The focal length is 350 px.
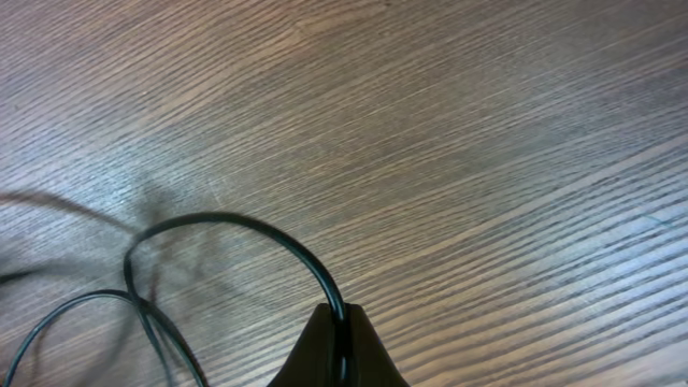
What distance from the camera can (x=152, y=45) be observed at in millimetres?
178

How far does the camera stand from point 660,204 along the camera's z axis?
176 millimetres

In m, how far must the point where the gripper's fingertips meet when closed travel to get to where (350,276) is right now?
0.096

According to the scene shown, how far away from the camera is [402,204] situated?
7.21 inches

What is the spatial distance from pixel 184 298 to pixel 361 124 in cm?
13.9

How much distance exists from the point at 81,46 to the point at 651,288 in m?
0.326

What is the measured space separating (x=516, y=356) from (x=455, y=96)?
0.478 ft

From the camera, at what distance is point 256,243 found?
190 mm

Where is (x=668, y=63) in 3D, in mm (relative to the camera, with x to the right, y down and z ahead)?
(158, -62, 167)

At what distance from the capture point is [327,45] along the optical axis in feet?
0.571

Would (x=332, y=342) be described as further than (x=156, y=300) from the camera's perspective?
No

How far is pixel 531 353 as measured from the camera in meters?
0.191

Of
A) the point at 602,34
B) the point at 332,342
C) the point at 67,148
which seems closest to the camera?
the point at 332,342

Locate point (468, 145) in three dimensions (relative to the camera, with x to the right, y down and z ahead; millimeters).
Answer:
(65, -24, 177)

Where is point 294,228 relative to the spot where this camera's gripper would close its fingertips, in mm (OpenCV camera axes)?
(-25, -16, 93)

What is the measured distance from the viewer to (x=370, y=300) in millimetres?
191

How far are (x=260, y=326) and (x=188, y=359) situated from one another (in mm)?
49

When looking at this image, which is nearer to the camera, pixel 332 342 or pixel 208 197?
pixel 332 342

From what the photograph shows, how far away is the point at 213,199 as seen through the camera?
0.188 m

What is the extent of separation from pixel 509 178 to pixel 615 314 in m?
0.095

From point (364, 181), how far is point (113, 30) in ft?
0.497

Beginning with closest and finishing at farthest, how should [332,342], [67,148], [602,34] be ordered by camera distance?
[332,342] → [602,34] → [67,148]

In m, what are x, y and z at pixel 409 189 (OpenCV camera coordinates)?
(0.036, -0.002, 0.182)

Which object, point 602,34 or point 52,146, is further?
point 52,146

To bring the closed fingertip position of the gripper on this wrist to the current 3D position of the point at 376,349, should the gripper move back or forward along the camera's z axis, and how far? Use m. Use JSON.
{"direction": "back", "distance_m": 0.028}

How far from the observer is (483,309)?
0.619ft

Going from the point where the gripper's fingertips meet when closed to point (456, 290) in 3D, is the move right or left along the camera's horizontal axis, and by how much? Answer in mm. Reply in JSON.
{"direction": "right", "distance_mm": 63}
